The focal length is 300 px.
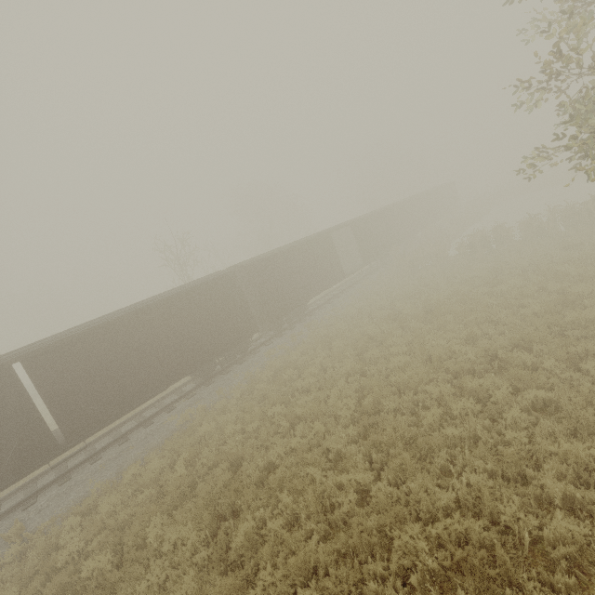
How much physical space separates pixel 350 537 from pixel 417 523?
49.9 inches

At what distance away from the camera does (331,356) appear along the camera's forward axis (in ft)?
45.7

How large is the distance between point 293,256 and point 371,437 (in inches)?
525

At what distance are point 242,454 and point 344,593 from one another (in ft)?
16.4

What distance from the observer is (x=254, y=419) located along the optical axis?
10328 millimetres

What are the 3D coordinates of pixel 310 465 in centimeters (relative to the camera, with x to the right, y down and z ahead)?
(34, 419, 743)

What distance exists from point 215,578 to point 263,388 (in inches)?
291

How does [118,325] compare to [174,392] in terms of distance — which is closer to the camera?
[118,325]

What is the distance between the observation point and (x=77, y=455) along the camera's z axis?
12.5 m

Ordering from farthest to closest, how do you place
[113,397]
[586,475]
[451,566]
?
[113,397] > [586,475] > [451,566]

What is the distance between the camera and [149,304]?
12883 millimetres

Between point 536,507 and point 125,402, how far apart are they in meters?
12.9

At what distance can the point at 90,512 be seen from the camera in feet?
30.3

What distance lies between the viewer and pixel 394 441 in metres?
7.10

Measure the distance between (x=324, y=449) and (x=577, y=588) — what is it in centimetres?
502

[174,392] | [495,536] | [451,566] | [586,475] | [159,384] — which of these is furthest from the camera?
[174,392]

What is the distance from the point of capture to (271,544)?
5.86 meters

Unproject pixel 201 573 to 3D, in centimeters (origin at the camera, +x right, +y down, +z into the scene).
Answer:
(-192, 549, 593)

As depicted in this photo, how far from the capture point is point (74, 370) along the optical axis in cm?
1091

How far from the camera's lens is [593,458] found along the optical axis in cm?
518

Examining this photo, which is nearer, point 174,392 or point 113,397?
point 113,397

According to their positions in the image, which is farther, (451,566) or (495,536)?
(495,536)
